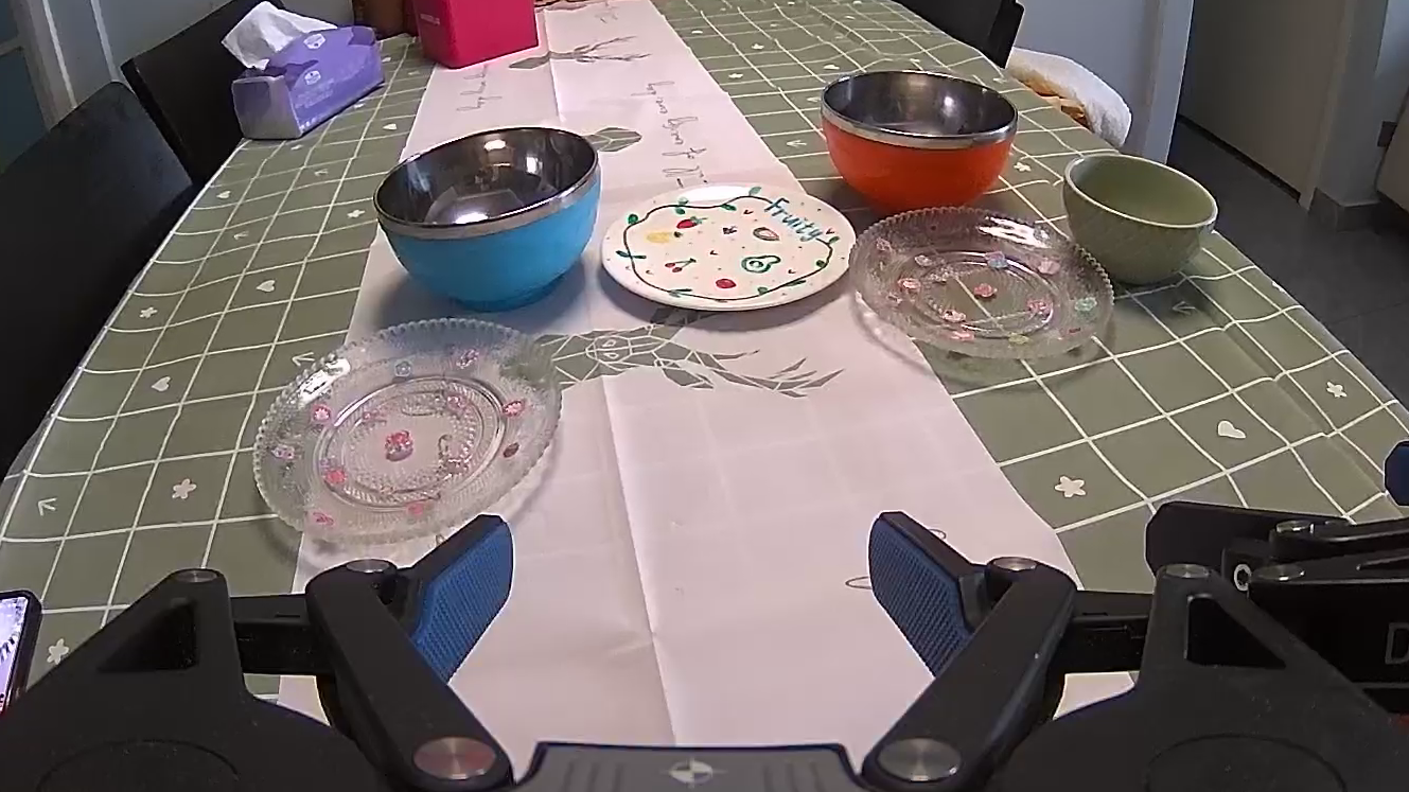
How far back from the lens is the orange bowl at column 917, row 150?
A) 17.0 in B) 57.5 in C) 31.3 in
A
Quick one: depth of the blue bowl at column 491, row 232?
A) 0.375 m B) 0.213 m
A
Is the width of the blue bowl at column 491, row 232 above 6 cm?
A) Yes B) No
A
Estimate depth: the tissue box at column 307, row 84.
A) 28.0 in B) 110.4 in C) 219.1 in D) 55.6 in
A
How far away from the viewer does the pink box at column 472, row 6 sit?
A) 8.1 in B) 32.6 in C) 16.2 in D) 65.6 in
B
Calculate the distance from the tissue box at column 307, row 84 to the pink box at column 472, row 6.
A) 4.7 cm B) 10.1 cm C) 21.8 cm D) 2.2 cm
C
